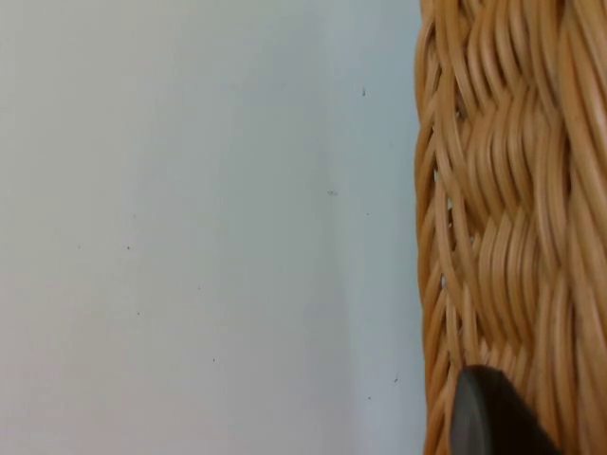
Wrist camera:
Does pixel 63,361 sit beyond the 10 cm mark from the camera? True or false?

True.

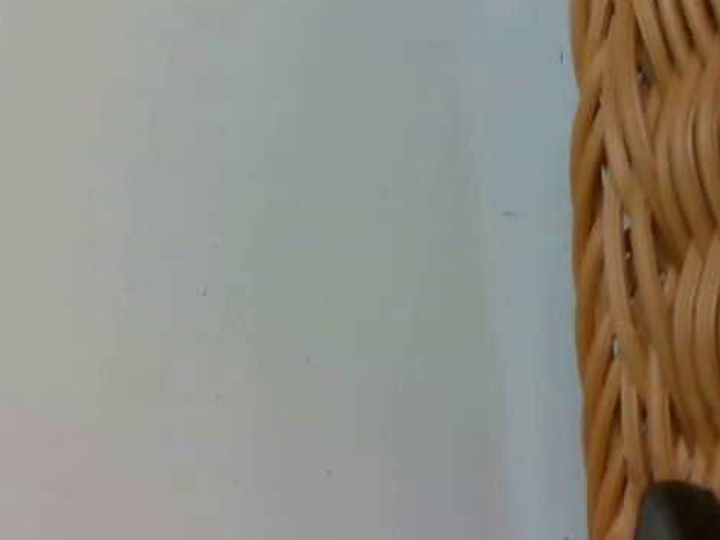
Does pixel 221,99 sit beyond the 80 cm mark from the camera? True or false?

False.

